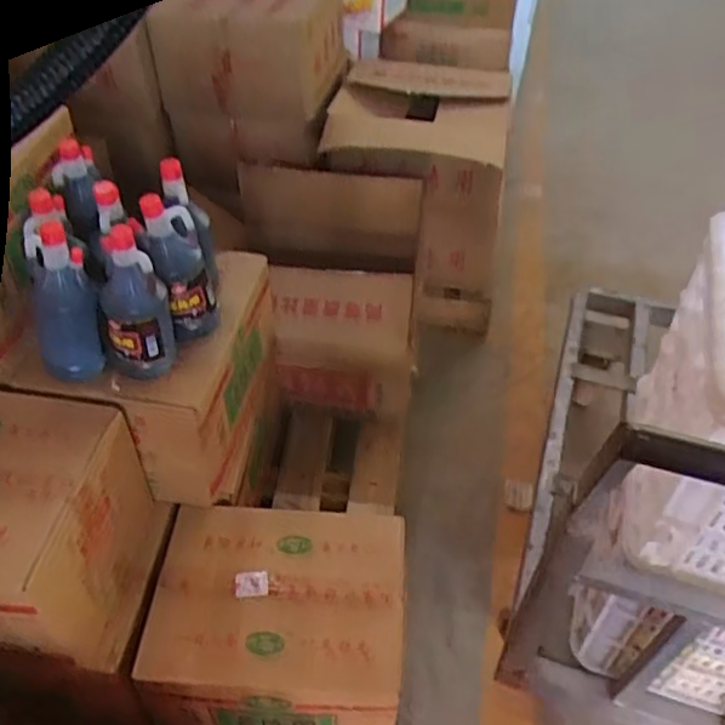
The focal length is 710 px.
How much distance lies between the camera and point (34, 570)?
0.806 meters

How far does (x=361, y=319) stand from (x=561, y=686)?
754 mm

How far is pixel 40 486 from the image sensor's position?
2.867 feet

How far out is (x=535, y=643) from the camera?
1.008m

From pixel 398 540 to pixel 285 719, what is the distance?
289 millimetres

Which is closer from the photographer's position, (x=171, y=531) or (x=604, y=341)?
(x=171, y=531)

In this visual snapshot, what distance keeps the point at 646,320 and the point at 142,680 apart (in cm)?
123.3

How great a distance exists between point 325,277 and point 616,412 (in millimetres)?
720

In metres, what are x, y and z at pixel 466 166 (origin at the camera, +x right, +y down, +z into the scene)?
(0.236, -0.445, 1.609)

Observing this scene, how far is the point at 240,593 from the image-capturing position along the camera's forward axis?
100.4 cm

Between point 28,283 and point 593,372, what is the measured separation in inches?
42.38

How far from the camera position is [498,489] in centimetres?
153.2

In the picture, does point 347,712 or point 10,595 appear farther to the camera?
point 347,712

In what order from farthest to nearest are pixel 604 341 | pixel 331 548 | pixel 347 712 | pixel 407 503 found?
1. pixel 604 341
2. pixel 407 503
3. pixel 331 548
4. pixel 347 712

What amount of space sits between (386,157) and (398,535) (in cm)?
96.3

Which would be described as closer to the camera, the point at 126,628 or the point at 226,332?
the point at 126,628

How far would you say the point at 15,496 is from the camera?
0.868m

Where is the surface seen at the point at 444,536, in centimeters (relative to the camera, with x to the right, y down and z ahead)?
(16.3, 34.7, 141.4)

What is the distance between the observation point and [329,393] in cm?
147.0

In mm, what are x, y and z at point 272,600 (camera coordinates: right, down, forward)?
(-128, 337, 1000)

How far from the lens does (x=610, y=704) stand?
992 mm

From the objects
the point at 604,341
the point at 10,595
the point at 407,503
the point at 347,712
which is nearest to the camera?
the point at 10,595

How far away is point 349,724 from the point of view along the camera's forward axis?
3.191 feet
